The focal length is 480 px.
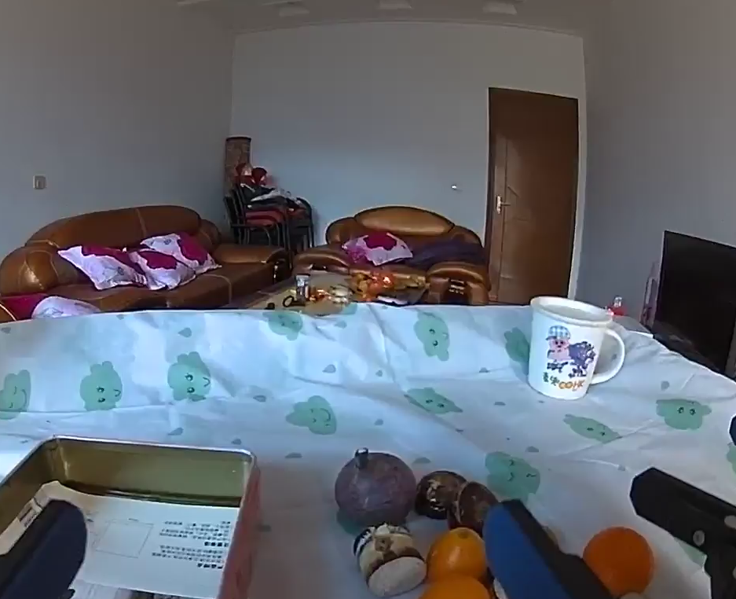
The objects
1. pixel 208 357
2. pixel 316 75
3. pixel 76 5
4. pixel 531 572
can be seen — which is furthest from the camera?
pixel 316 75

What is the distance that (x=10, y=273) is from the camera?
2120 mm

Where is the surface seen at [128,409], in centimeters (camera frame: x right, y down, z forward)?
(-22.3, 10.0, 40.1)

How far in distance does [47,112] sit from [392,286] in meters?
2.410

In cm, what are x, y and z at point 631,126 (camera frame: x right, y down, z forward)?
(195.9, -130.1, 298.8)

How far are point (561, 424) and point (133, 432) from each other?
1.319ft

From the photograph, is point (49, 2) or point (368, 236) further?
point (368, 236)

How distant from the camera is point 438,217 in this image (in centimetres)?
419.8

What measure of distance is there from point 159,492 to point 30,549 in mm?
238

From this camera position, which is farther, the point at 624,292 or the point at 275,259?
the point at 275,259

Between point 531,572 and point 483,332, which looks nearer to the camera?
point 531,572

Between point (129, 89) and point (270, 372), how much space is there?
3605 millimetres

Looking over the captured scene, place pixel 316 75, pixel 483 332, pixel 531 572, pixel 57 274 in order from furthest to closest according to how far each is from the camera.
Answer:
pixel 316 75 → pixel 57 274 → pixel 483 332 → pixel 531 572

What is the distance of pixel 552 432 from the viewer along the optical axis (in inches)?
16.60

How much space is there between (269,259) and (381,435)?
337.7 cm

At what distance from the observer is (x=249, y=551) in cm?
22.2

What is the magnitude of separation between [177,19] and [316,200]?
224.3 cm

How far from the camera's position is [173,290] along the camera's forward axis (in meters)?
2.567

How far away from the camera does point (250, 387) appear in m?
0.470

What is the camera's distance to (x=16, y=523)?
20.8 centimetres

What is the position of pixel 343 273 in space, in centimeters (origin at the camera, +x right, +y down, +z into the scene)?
(-16.0, -17.0, 321.5)

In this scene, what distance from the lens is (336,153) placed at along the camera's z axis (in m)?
4.577

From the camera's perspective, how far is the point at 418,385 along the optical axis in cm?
50.9
